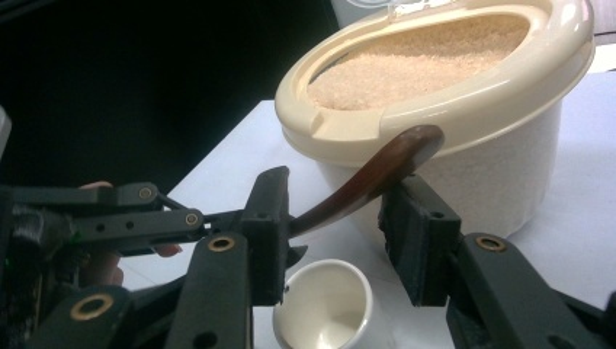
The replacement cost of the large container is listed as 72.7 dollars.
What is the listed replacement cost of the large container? The listed replacement cost is 72.7 dollars.
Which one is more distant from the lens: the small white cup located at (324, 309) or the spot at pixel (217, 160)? The spot at pixel (217, 160).
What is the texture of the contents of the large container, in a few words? Fine and grainy
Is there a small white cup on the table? Yes, there is a small white cup on the table.
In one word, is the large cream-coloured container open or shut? Open
